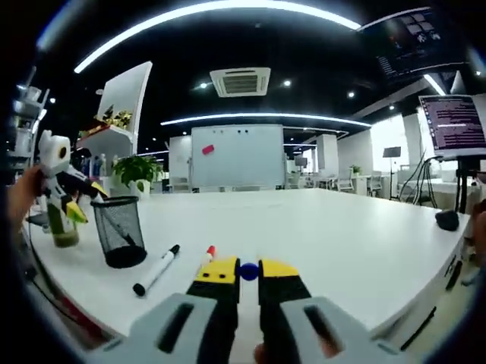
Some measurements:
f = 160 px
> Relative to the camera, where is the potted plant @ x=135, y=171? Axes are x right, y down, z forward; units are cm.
(-72.7, -6.7, 80.7)
